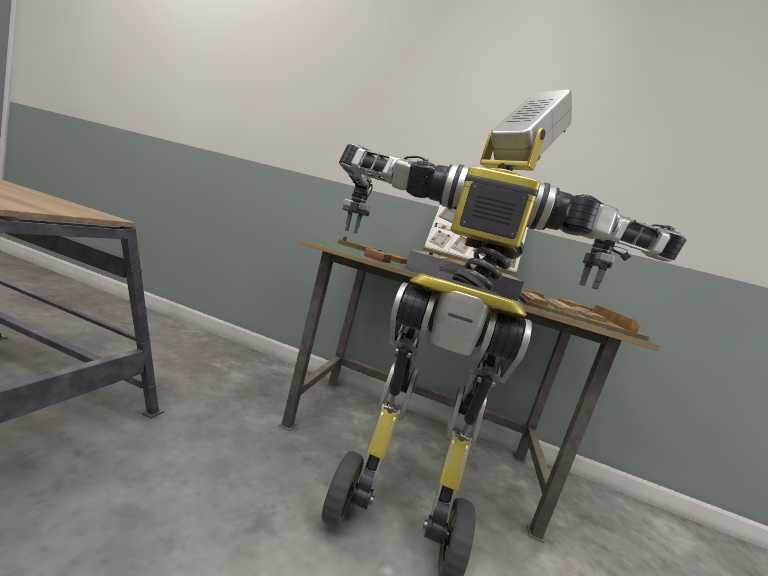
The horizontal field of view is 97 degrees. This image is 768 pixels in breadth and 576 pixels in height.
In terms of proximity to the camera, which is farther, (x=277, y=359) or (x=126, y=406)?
(x=277, y=359)

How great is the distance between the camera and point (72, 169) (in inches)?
93.76

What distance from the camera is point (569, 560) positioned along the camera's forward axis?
116.4 centimetres

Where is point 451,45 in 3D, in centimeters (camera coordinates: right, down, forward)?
(33.2, -119.2, 167.7)

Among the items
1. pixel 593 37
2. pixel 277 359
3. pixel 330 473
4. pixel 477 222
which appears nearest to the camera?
pixel 477 222

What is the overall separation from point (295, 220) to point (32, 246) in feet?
7.197

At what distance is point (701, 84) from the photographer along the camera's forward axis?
143.9 cm

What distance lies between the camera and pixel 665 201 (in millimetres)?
1508

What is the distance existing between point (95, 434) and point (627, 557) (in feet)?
6.334

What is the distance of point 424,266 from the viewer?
3.780 feet

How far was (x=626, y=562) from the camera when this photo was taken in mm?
1223

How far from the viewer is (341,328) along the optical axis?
1963 mm

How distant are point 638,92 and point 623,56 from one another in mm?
172

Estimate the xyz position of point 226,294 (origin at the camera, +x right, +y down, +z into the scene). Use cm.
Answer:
(-99.1, 4.1, 214.5)

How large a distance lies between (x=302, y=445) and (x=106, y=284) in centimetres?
200.6

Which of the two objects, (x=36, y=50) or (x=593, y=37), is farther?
(x=36, y=50)

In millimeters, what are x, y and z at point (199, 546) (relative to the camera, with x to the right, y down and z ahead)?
(-480, 672, 887)

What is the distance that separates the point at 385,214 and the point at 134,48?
196.8cm

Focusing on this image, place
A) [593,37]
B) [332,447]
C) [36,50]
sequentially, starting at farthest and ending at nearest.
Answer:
[36,50] → [593,37] → [332,447]

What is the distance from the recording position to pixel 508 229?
2.661ft

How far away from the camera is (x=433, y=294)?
0.881 metres

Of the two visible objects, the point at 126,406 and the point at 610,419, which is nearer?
the point at 126,406

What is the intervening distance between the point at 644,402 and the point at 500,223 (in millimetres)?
1408
